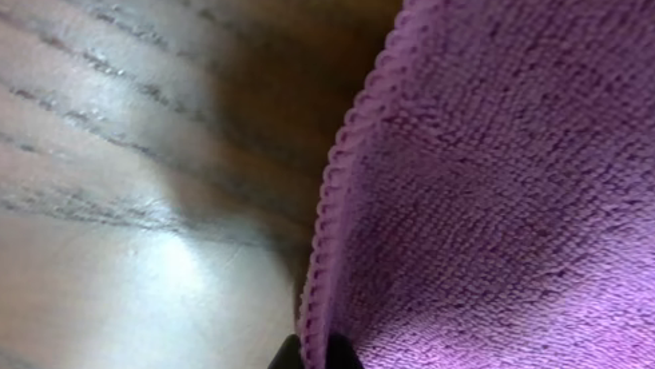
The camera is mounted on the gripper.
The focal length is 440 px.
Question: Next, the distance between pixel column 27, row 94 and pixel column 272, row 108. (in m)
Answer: 0.039

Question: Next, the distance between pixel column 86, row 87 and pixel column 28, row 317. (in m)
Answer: 0.057

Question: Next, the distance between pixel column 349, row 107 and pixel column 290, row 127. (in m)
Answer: 0.010

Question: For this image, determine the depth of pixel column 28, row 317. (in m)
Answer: 0.091

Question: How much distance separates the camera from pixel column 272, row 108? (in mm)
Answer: 72

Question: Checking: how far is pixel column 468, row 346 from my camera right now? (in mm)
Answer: 97

